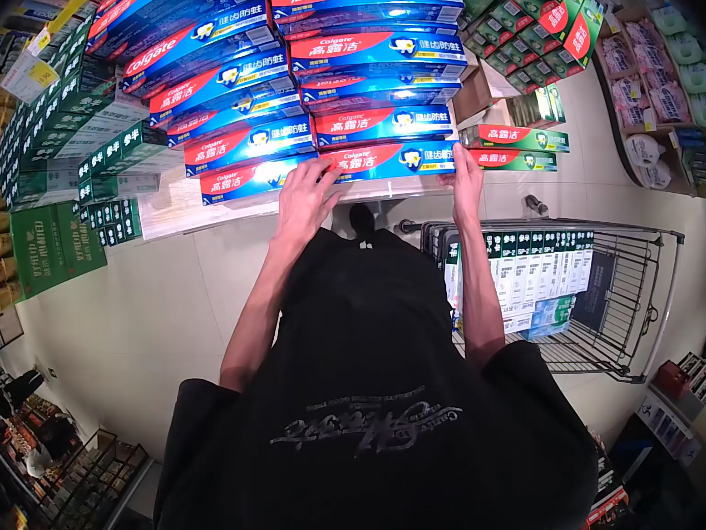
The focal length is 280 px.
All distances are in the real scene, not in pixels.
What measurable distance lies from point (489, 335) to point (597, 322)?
0.753m

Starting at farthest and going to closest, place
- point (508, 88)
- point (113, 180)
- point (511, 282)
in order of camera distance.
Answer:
1. point (511, 282)
2. point (113, 180)
3. point (508, 88)

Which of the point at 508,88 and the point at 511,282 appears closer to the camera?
the point at 508,88

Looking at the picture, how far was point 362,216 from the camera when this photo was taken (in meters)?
1.402

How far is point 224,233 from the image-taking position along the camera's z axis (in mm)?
1446

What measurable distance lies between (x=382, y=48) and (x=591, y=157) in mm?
1873

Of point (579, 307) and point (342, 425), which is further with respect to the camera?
point (579, 307)

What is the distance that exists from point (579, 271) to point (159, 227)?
1292mm

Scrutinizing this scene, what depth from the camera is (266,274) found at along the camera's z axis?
0.403 metres

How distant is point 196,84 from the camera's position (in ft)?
0.979

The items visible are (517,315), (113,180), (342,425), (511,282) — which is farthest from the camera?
(517,315)

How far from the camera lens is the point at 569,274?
72.5 centimetres

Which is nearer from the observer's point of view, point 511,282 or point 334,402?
point 334,402

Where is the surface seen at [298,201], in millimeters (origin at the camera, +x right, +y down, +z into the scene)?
(-80, -93, 396)

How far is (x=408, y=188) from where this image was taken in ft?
1.805

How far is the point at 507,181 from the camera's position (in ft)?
4.375

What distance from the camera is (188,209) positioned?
1.874ft

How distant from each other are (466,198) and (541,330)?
2.371 feet

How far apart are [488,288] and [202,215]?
23.82 inches

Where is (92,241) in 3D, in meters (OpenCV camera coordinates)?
(-1.986, -0.207, 1.420)

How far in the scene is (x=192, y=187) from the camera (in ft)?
1.830

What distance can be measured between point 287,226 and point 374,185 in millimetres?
219

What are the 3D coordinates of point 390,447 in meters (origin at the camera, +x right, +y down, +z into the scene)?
(0.031, 0.145, 0.187)
